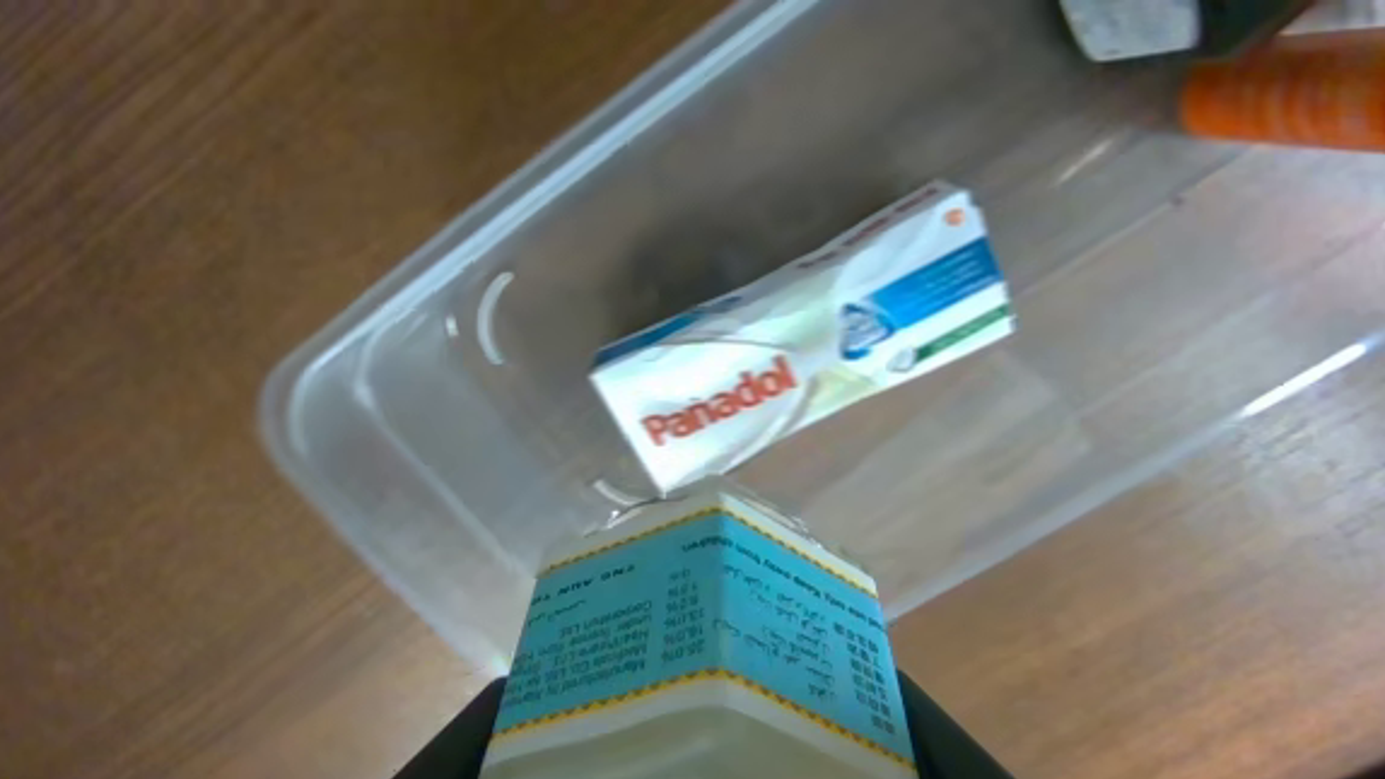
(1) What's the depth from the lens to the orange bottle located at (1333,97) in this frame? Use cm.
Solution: ~18.5 cm.
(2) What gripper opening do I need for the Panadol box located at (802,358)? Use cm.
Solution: ~4.6 cm.
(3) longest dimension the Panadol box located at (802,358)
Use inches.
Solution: ~4.8 in.
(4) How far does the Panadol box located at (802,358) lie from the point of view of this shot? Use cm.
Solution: ~23.2 cm.
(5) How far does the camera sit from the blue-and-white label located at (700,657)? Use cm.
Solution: ~7.1 cm.
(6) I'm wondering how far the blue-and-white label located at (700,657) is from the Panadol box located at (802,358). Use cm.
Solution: ~16.9 cm.
